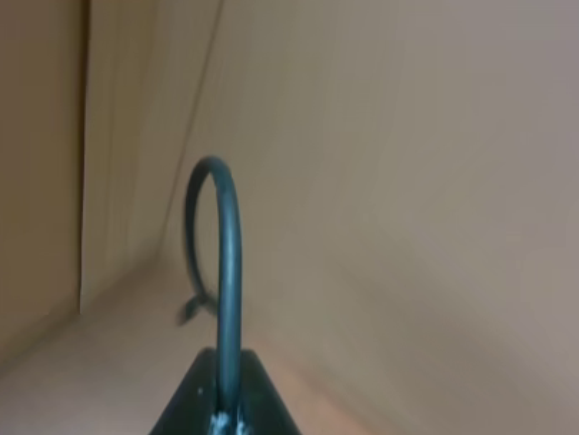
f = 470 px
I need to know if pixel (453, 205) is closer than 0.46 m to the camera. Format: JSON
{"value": true}
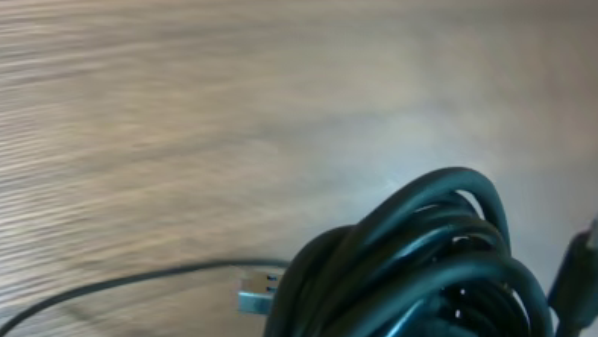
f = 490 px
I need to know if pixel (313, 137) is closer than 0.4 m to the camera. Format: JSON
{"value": true}
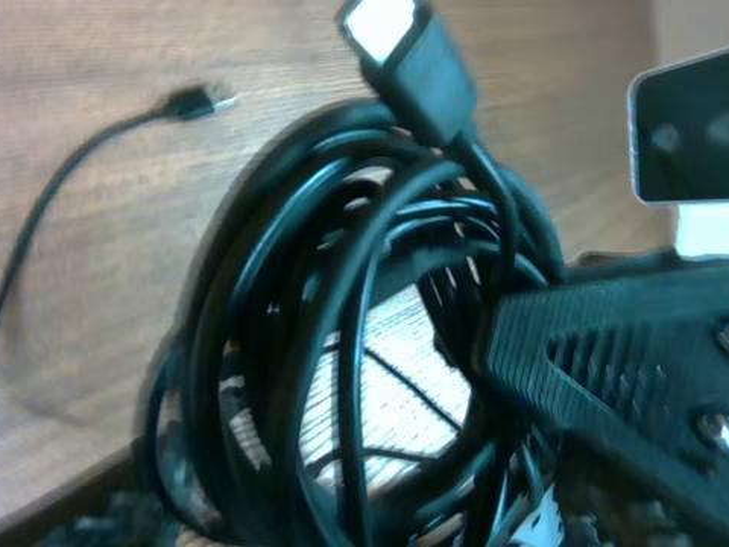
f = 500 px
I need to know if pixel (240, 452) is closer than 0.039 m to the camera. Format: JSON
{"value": false}
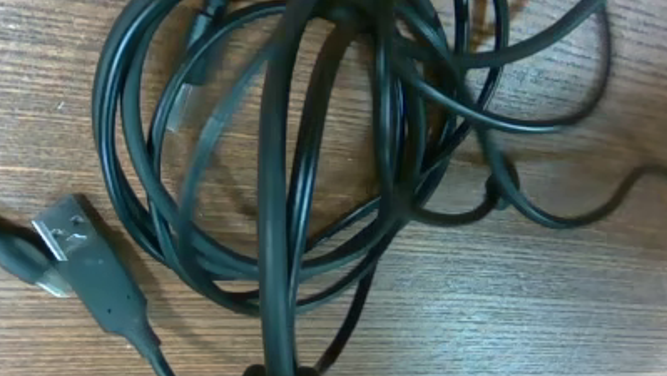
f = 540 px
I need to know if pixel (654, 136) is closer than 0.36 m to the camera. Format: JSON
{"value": true}
